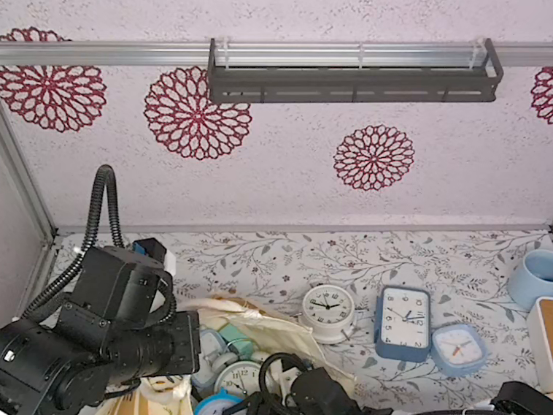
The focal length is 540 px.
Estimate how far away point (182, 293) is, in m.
1.121
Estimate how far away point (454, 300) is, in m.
1.114
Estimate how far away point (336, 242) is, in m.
1.219
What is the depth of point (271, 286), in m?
1.137
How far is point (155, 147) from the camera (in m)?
1.108
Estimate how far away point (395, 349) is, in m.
1.014
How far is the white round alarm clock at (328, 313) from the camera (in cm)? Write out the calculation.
Actual size ≈ 11.8 cm
Edge pixels: (328, 284), (328, 342)
Size in the image = 342 − 284 = 58 px
Depth = focal length × actual size / size in the image = 540 × 11.8 / 58 = 109.9 cm
